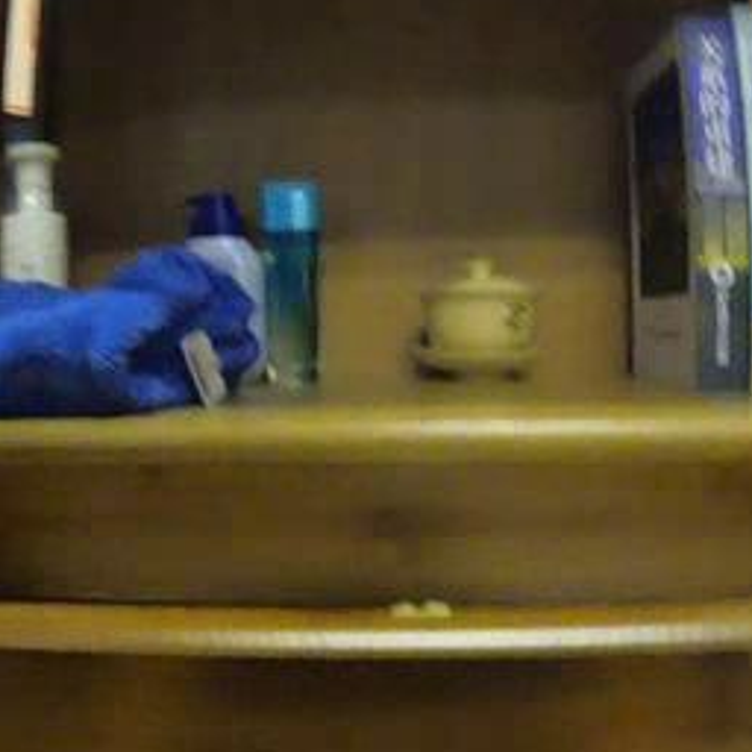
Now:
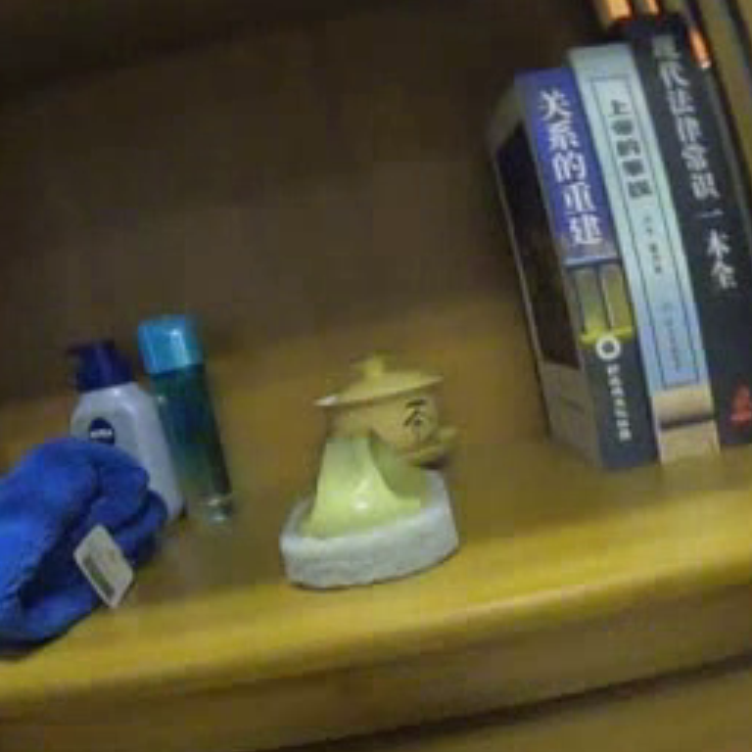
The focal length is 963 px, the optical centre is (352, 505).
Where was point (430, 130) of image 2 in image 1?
[571, 79]
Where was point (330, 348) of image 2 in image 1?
[439, 251]
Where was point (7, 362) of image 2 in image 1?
[113, 213]
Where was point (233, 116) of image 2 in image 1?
[393, 25]
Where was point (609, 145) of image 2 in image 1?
out of view
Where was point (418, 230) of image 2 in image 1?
[542, 166]
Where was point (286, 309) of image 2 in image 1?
[401, 212]
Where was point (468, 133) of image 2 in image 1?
[607, 88]
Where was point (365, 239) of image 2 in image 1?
[492, 159]
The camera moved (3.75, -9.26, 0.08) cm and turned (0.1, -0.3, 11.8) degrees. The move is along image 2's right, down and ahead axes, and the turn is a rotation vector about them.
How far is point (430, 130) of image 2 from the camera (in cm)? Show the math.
In image 1: (571, 79)
Lens distortion: too large to triangulate
Estimated depth ≈ 66.7 cm
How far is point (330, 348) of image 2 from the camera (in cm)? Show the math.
In image 1: (439, 251)
Lens distortion: too large to triangulate
Estimated depth ≈ 70.9 cm
